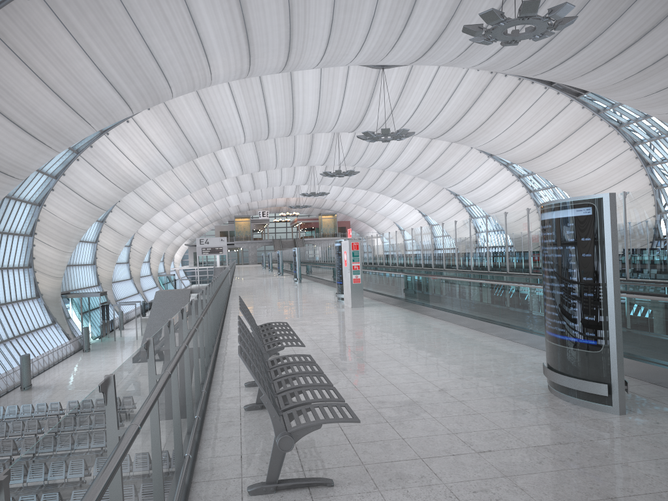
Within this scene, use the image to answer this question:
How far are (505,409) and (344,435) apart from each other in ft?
5.10

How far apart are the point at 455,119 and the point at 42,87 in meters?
31.7

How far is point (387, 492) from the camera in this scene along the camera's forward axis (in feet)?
11.6

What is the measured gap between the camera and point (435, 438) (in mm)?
4505

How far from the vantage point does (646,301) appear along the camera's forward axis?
6.10m

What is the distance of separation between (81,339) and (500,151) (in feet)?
125

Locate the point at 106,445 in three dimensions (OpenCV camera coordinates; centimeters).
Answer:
(-80, 68, 203)

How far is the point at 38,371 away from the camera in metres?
35.0

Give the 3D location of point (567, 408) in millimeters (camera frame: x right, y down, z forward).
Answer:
(2083, 1407, 5167)

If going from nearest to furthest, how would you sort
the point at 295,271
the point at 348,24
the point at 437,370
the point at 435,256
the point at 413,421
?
1. the point at 413,421
2. the point at 437,370
3. the point at 435,256
4. the point at 348,24
5. the point at 295,271

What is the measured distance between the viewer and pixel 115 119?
28700mm

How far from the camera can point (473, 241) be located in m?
14.2

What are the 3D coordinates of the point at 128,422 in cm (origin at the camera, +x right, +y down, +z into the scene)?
(-86, 72, 243)

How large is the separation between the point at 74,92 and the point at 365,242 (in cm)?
1401

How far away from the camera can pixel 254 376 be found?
11.2 ft

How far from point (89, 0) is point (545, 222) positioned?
69.4 feet

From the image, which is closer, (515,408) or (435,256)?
(515,408)

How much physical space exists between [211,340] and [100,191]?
3739 cm

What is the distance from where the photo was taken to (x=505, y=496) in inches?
134

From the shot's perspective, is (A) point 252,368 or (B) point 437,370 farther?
(B) point 437,370

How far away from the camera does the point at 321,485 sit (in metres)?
3.66

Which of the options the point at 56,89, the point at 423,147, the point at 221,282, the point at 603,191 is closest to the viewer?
the point at 221,282

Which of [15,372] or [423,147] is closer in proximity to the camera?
[15,372]
